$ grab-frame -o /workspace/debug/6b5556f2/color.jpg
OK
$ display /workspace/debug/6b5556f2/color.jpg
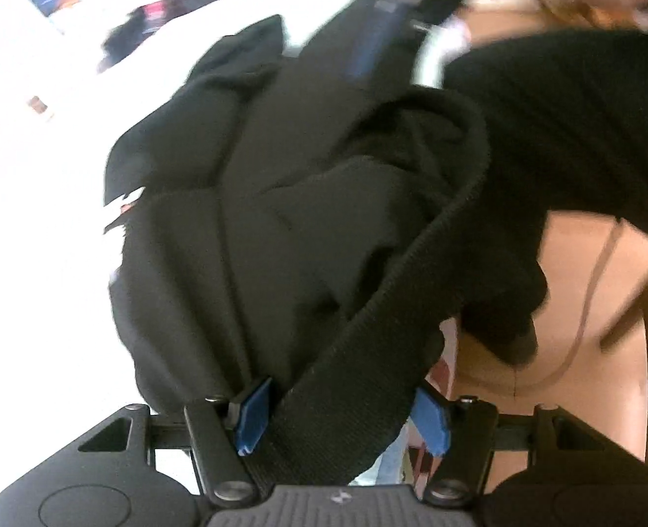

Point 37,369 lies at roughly thirty centimetres from the camera.
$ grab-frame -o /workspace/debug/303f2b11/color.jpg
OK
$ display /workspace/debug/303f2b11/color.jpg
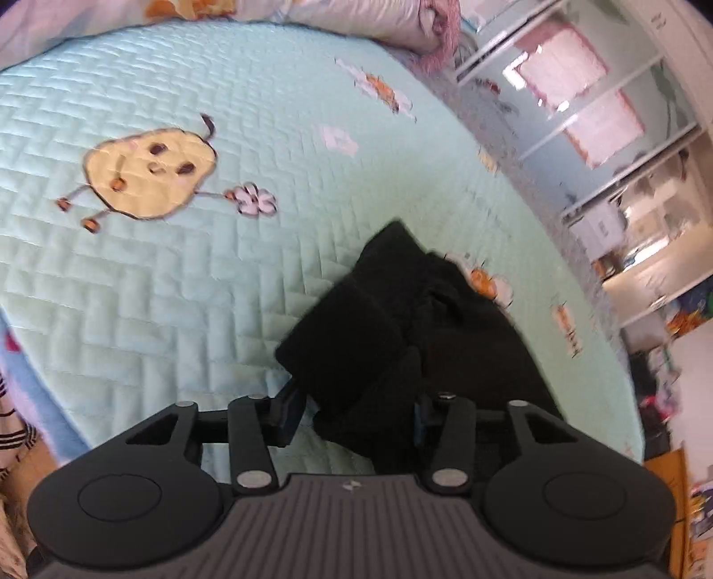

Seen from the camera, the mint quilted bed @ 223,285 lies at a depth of seventeen centimetres.
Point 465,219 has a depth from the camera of forty-three centimetres.
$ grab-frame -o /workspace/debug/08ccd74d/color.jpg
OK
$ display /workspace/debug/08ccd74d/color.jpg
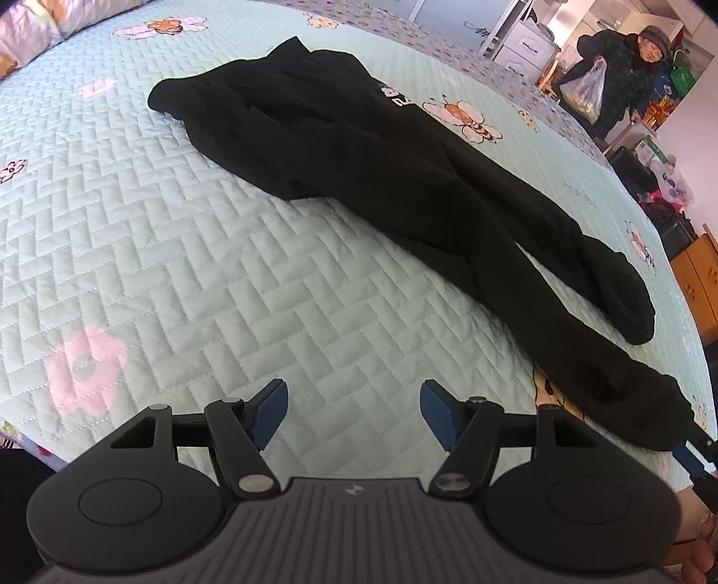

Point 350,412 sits seventeen centimetres from the camera.
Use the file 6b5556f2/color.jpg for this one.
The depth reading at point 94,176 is forty-seven centimetres.
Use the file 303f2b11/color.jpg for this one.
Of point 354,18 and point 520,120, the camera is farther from point 520,120.
